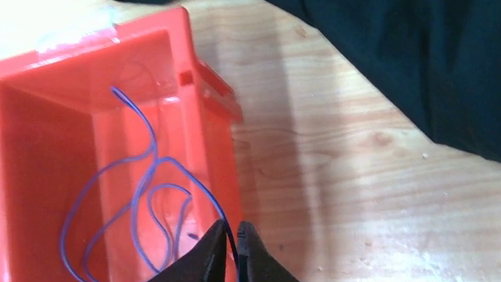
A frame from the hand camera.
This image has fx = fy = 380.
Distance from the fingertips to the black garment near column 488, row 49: 12.8 cm.
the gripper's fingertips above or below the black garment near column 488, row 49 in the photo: Below.
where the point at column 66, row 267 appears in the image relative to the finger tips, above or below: Below.
